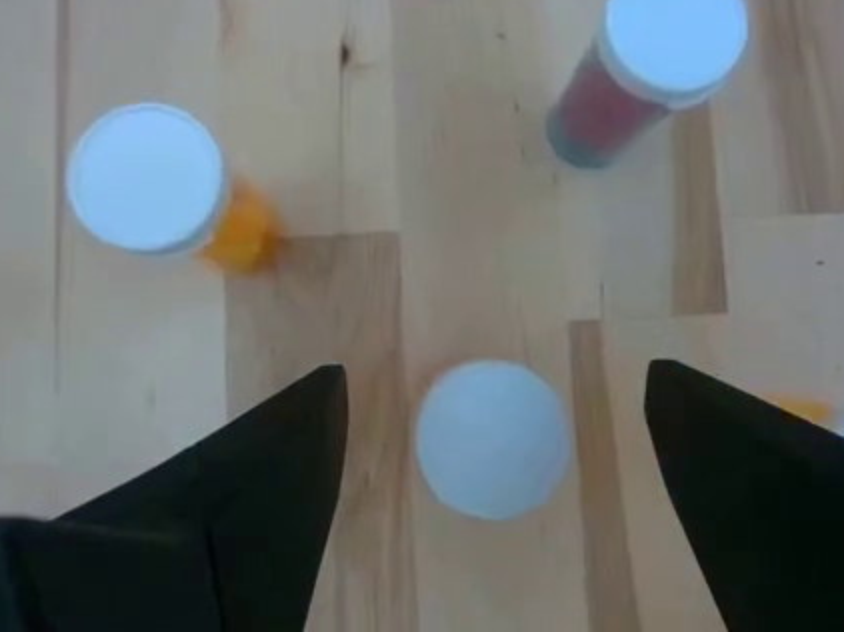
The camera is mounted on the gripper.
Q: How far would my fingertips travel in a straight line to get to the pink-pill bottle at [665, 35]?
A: 6.9 centimetres
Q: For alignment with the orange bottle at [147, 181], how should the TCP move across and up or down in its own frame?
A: left: 5.8 centimetres and up: 3.4 centimetres
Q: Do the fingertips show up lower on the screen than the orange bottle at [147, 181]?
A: yes
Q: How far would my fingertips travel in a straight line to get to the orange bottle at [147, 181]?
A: 6.8 centimetres
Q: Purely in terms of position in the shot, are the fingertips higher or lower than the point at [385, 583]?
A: higher
